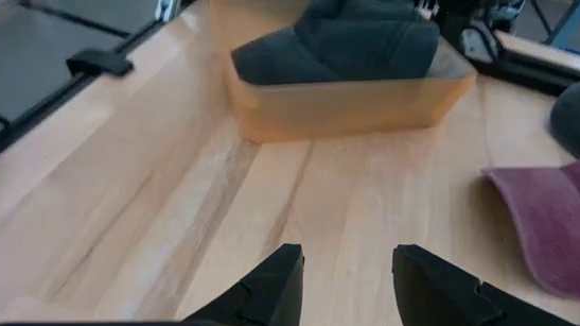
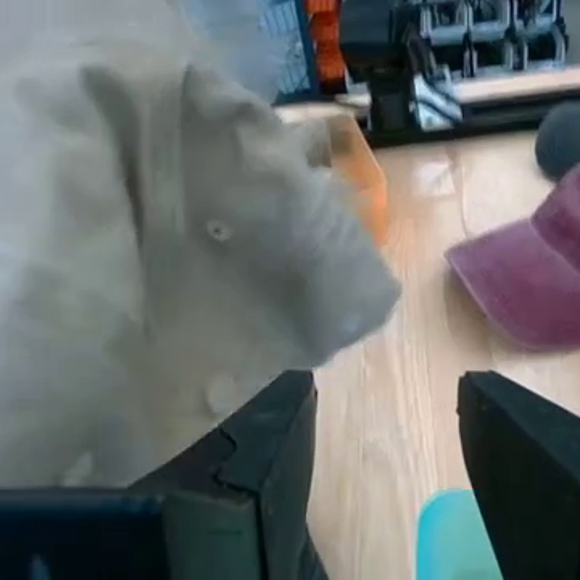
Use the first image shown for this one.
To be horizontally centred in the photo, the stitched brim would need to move left.
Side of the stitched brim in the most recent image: right.
